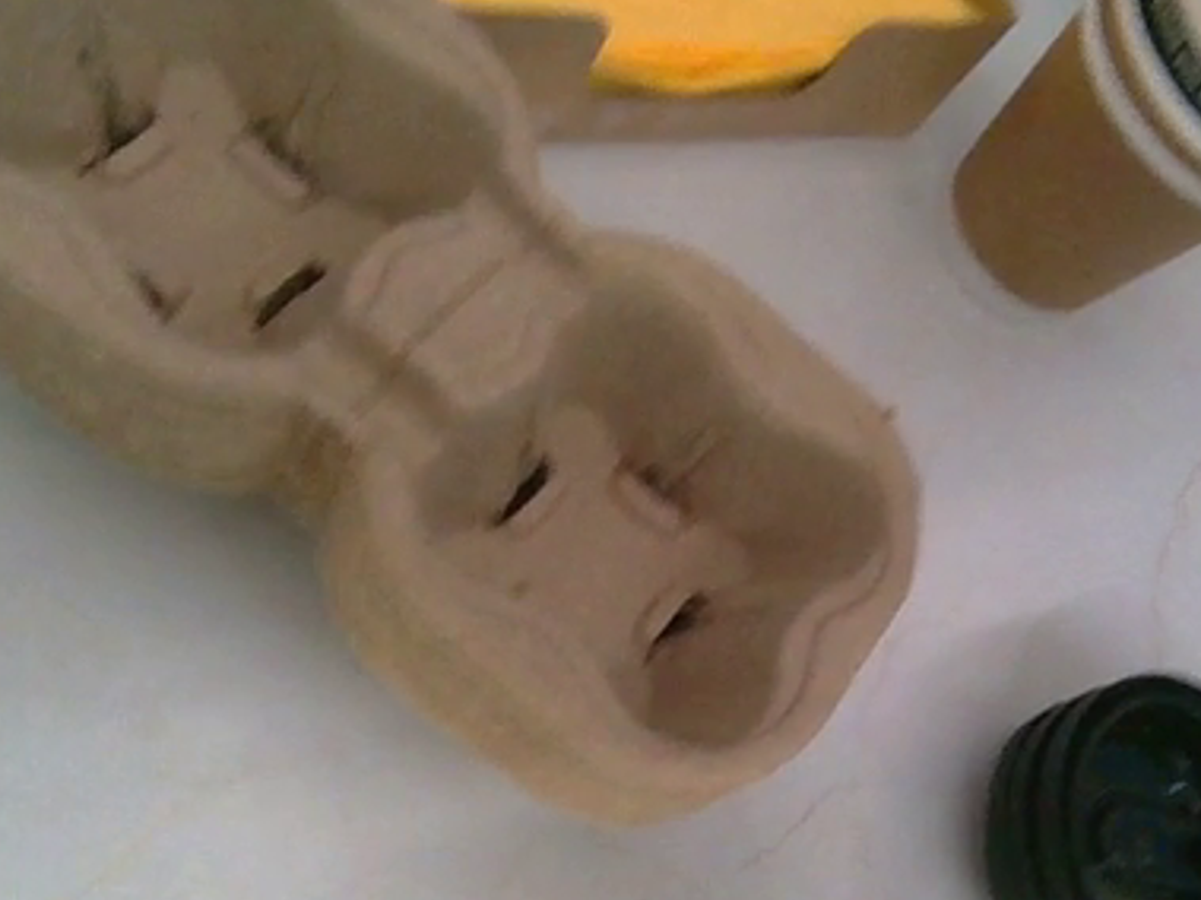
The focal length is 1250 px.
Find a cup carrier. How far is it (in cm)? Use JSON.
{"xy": [381, 340], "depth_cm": 22.6}
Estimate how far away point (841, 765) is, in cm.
34.4
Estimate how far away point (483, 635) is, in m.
0.218
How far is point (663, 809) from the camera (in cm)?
24.5
